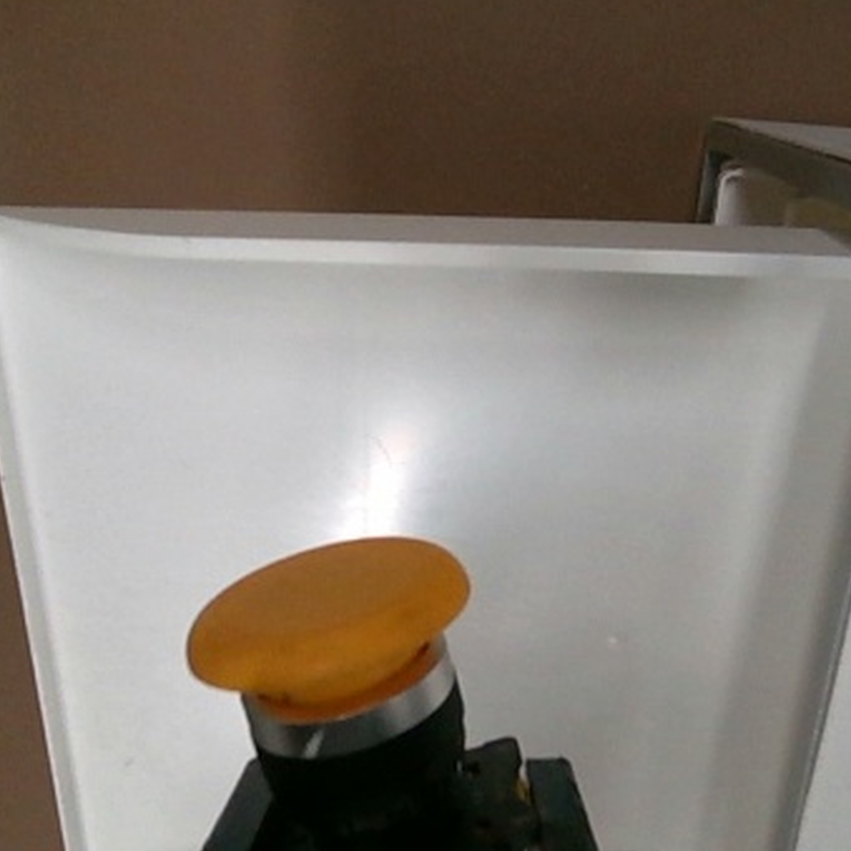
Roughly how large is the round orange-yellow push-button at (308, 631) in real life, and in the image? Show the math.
True span ≈ 3.9 cm
Opposite edges: (194, 669), (465, 579)
Span in pixels = sqrt((465 - 194)^2 + (669 - 579)^2) = 286 px
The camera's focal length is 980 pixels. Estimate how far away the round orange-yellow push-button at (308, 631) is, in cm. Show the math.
Distance = focal length * true span / span in pixels = 980 * 3.9 / 286 = 13.4 cm
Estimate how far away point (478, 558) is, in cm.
29.3
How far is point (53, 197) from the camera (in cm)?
47.3
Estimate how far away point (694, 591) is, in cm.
28.8
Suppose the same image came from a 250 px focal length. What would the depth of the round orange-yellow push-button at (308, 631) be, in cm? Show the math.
Distance = focal length * true span / span in pixels = 250 * 3.9 / 286 = 3.4 cm
